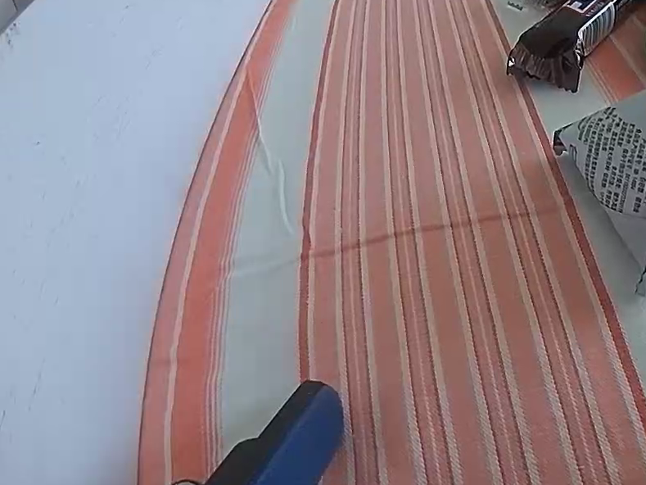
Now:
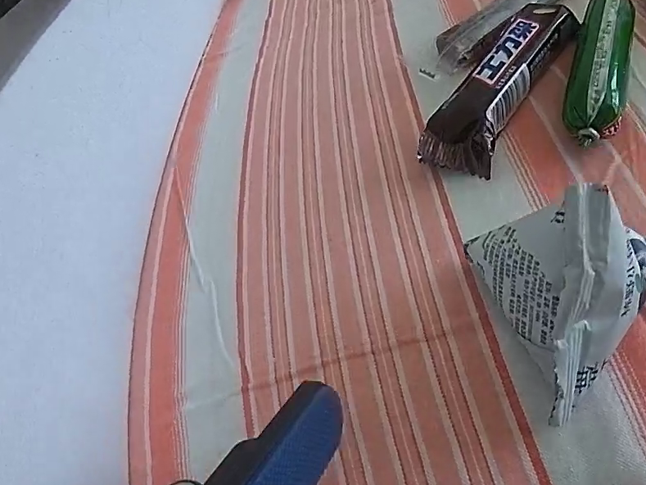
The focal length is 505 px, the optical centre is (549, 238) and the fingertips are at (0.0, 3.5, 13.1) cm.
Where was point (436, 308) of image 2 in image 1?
[520, 192]
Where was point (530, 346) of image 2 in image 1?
[620, 219]
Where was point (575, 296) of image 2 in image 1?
out of view
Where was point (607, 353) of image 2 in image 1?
out of view
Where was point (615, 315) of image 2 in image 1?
out of view
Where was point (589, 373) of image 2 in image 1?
out of view
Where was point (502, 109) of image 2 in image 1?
[590, 35]
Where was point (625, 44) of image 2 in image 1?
out of view
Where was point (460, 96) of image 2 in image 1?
[551, 20]
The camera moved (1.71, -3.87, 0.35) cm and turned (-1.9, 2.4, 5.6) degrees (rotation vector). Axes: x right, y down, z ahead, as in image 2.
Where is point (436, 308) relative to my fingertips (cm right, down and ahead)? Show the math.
Match in image 1: (520, 192)
Lens distortion: small
Corrected for the turn = (520, 192) rotated by (1.9, -2.4, -5.6) degrees = (493, 179)
Shift in y = 179 - 308 = -129 px
Pixels from centre = 179 - 238 = -59 px
Depth = (focal length * move down - pixels from centre * move ahead) / shift = (505 * (-3.87) - (-59) * 0.35) / (-129) = (-1954.35 - (-20.65)) / (-129) = -1933.7 / (-129) = 15.0 cm
Right of the camera = (x - centre x) * depth / focal length = (436 - 549) * 15.0 / 505 = -3.4 cm
Down from the camera = (y - centre y) * depth / focal length = (308 - 238) * 15.0 / 505 = 2.1 cm
From the fingertips = (right, down, depth) - fingertips = (-3.4, 2.1, 15.0) - (0.0, 3.5, 13.1) = (-3.4, -1.4, 1.9) cm
Is that point where the fingertips would close? no
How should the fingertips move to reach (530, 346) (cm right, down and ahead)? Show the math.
Match in image 1: (620, 219)
Lens distortion: small
Corrected for the turn = (620, 219) rotated by (1.9, -2.4, -5.6) degrees = (596, 197)
Shift in y = 197 - 346 = -149 px
Pixels from centre = 197 - 238 = -41 px
Depth = (focal length * move down - pixels from centre * move ahead) / shift = (505 * (-3.87) - (-41) * 0.35) / (-149) = (-1954.35 - (-14.35)) / (-149) = -1940 / (-149) = 13.0 cm
Right of the camera = (x - centre x) * depth / focal length = (530 - 549) * 13.0 / 505 = -0.5 cm
Down from the camera = (y - centre y) * depth / focal length = (346 - 238) * 13.0 / 505 = 2.8 cm
From the fingertips = (right, down, depth) - fingertips = (-0.5, 2.8, 13.0) - (0.0, 3.5, 13.1) = (-0.5, -0.7, -0.1) cm
Is that point where the fingertips would close? yes
